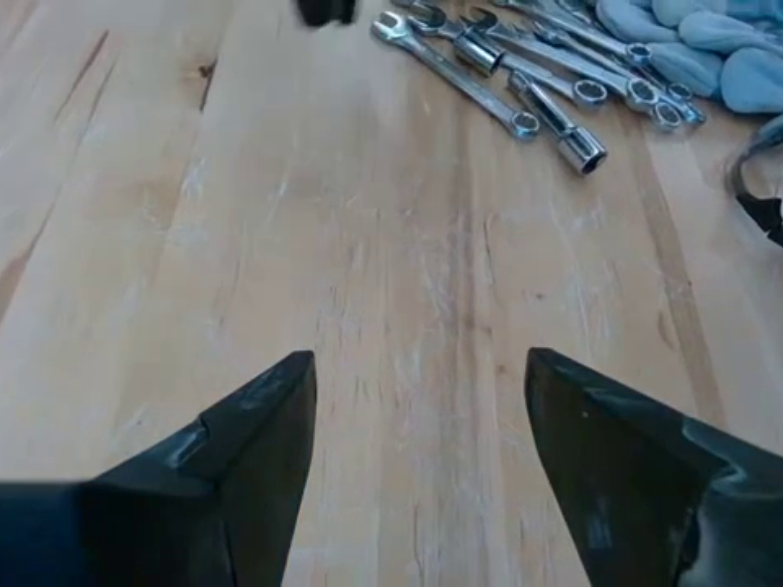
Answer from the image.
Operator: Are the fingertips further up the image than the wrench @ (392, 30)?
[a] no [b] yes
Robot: a
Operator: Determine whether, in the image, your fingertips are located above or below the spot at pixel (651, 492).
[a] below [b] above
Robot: b
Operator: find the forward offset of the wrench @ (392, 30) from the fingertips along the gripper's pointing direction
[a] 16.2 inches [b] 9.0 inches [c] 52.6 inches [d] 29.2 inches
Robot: b
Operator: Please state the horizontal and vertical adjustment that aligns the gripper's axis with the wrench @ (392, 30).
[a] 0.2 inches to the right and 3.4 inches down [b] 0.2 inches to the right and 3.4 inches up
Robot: b
